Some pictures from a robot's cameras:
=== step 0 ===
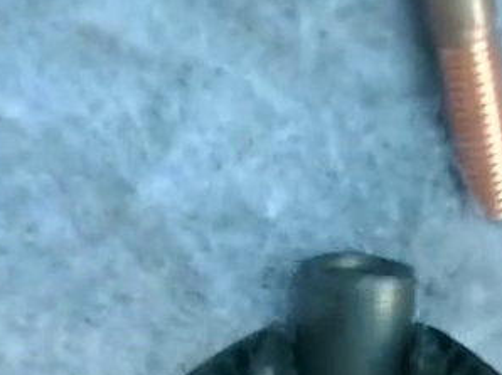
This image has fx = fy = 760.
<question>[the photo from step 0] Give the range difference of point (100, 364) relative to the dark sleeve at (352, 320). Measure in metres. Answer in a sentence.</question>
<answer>The depth offset of point (100, 364) relative to the dark sleeve at (352, 320) is 0.027 m.</answer>
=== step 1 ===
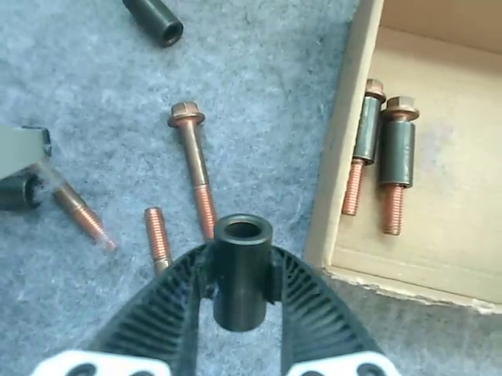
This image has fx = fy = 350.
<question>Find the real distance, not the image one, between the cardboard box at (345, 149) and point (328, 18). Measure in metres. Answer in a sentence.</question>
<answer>As the crow flies, the cardboard box at (345, 149) to point (328, 18) is 0.112 m.</answer>
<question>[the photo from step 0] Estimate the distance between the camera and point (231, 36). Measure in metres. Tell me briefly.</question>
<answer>The distance from the camera to point (231, 36) is 0.112 m.</answer>
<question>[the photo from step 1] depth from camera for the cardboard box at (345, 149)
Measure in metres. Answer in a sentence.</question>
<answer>Judging by eye, the cardboard box at (345, 149) is 0.152 m from the camera.</answer>
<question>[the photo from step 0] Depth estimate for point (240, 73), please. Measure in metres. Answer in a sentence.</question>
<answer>The estimated depth of point (240, 73) from the camera is 0.114 m.</answer>
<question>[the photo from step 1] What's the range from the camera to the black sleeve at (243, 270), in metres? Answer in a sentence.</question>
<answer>From the lens, the black sleeve at (243, 270) is about 0.110 m away.</answer>
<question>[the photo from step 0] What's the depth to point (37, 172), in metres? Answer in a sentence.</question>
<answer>From where the picture was taken, point (37, 172) is about 0.124 m away.</answer>
